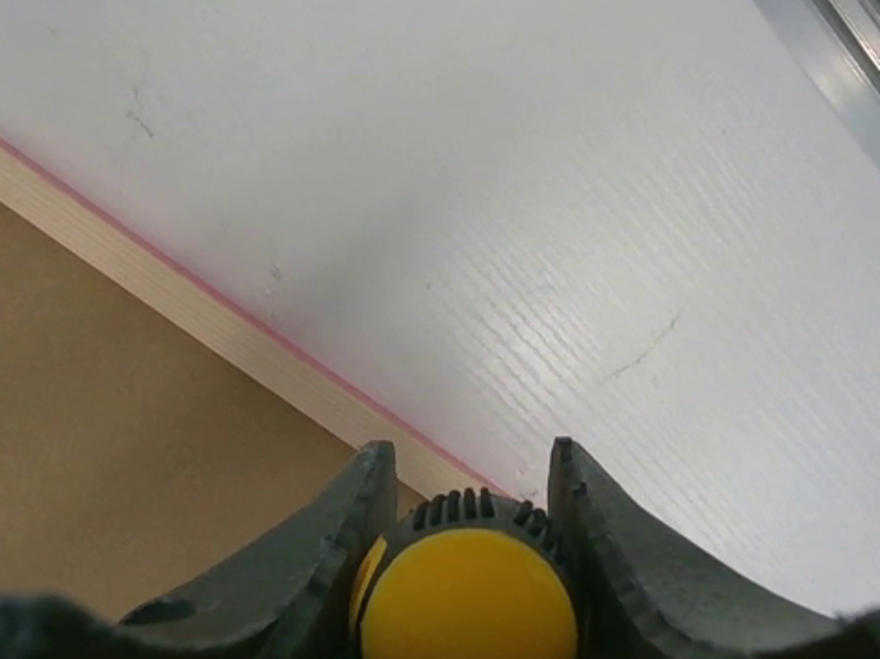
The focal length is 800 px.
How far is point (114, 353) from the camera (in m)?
0.251
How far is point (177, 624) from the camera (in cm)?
6.8
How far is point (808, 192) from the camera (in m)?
0.292
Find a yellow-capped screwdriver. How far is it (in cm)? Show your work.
Pixel: (466, 635)
Edge pixels: (355, 651), (581, 599)
Size in pixels = √((581 − 355)² + (651 − 599)²) = 232 px
Physical size ≈ 2.7 cm
Distance = focal length × physical size / size in pixels = 800 × 2.7 / 232 = 9.3 cm
